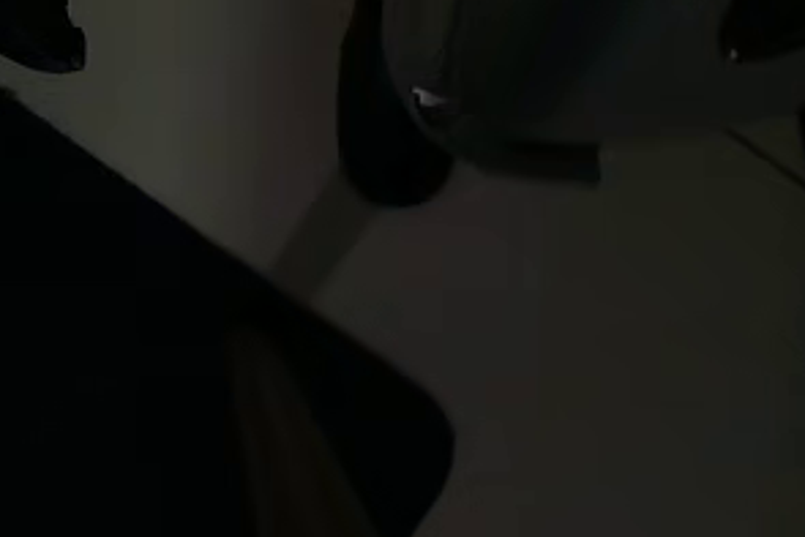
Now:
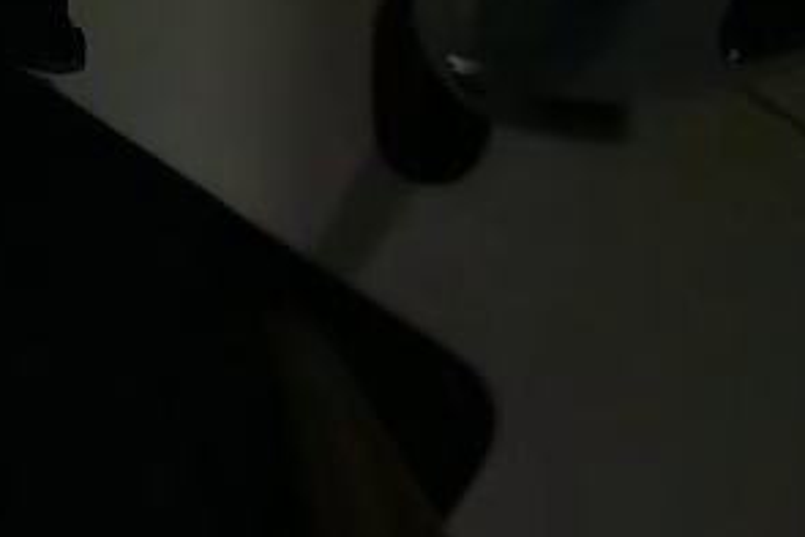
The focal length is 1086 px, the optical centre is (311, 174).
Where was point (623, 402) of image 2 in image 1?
[583, 435]
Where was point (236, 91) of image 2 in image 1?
[199, 107]
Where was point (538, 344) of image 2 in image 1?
[499, 374]
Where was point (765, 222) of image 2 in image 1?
[731, 256]
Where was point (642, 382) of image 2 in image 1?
[603, 416]
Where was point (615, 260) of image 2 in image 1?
[579, 291]
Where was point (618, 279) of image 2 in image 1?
[581, 310]
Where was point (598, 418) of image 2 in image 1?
[558, 451]
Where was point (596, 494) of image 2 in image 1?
[553, 528]
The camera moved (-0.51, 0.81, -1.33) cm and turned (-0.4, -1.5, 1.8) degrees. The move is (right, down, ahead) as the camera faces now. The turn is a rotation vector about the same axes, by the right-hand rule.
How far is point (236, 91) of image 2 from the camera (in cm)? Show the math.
Match in image 1: (199, 107)
Lens distortion: small
Corrected for the turn = (199, 107) rotated by (0.4, 1.5, -1.8) degrees = (225, 103)
Parallax in y = 103 - 91 = 12 px
Pixels from centre = 103 - 174 = -71 px
Depth = (focal length × move down - pixels from centre × move ahead) / parallax = (1086 × 0.81 - (-71) × (-1.33)) / 12 = (879.66 - 94.43) / 12 = 785.23 / 12 = 65.4 cm
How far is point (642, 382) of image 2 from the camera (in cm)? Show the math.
Match in image 1: (603, 416)
Lens distortion: small
Corrected for the turn = (603, 416) rotated by (0.4, 1.5, -1.8) degrees = (641, 400)
Parallax in y = 400 - 382 = 18 px
Pixels from centre = 400 - 174 = 226 px
Depth = (focal length × move down - pixels from centre × move ahead) / parallax = (1086 × 0.81 - 226 × (-1.33)) / 18 = (879.66 - (-300.58)) / 18 = 1180.24 / 18 = 65.6 cm
